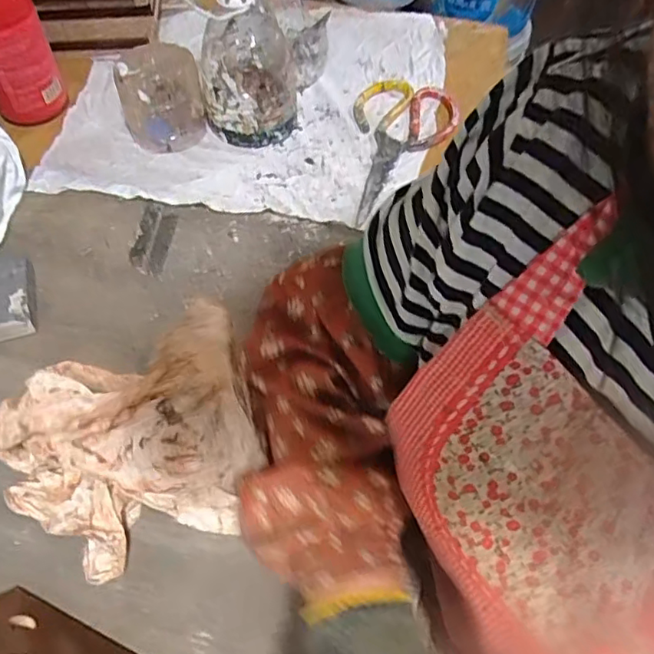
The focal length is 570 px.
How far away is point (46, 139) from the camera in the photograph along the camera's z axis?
2.199ft

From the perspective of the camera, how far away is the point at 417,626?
11.23 inches

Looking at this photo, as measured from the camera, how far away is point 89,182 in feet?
1.930

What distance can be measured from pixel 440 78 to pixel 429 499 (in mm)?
626

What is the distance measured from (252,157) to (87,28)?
281 millimetres

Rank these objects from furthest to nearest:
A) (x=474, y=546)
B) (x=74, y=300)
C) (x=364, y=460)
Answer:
(x=74, y=300), (x=364, y=460), (x=474, y=546)

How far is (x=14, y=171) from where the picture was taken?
56.3 cm

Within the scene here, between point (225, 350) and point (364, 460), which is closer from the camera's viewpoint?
point (364, 460)

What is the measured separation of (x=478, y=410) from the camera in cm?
25.8

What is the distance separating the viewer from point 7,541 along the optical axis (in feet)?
1.285

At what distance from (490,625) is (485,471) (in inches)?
2.93

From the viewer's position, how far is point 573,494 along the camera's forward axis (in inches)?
9.10

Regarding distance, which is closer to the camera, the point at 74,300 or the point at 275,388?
the point at 275,388

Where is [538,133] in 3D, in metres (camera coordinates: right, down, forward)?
(0.088, -0.080, 0.248)

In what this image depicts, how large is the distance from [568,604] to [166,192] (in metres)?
0.518

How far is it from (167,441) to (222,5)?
1.470 feet

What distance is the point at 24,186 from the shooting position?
574 millimetres

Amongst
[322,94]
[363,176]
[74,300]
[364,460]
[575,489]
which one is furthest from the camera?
[322,94]

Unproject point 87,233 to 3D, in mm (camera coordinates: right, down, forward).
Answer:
(-238, -92, 552)

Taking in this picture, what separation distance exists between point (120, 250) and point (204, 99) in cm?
21.9

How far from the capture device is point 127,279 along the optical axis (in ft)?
1.744

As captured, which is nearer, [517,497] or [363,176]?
[517,497]

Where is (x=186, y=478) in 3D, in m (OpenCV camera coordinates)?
(-0.094, 0.101, 0.368)
